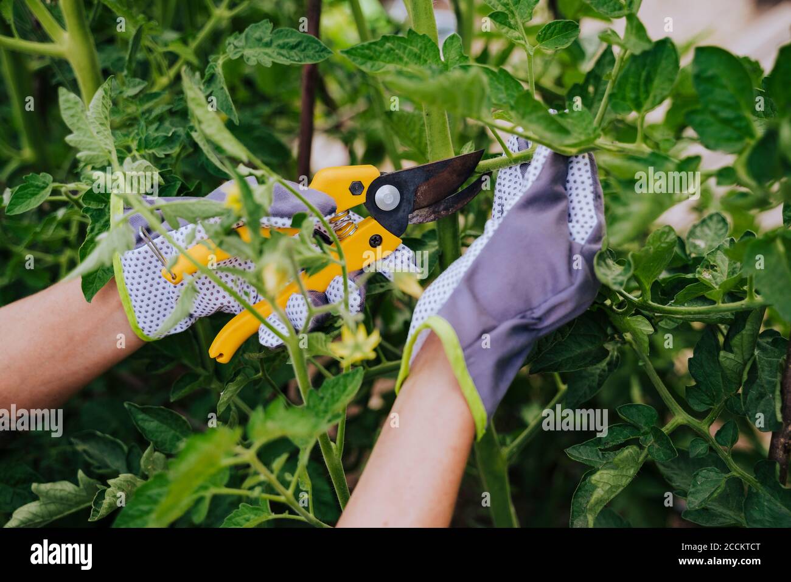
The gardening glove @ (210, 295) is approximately 3.8 inches in width.
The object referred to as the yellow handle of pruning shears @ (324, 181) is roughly 5.5 inches long.
